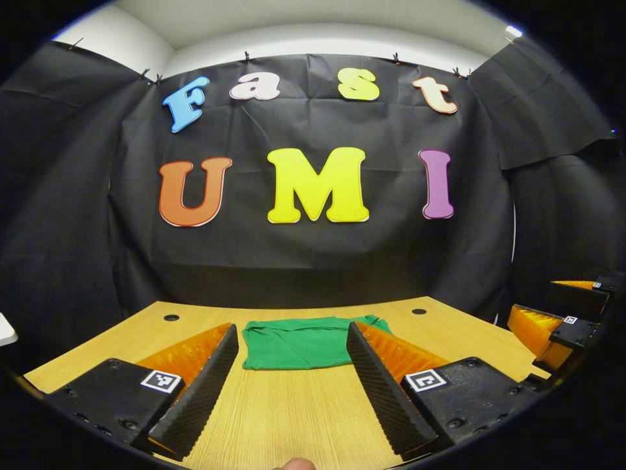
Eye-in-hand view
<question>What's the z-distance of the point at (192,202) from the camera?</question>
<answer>71 cm</answer>
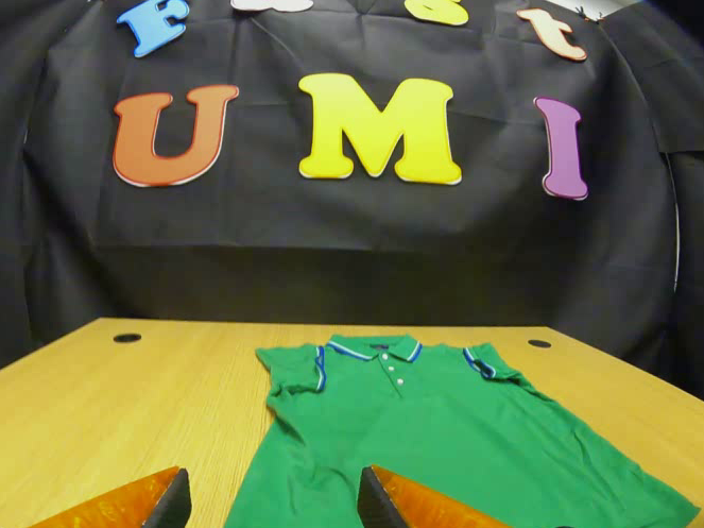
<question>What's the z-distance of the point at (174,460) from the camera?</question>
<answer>24 cm</answer>
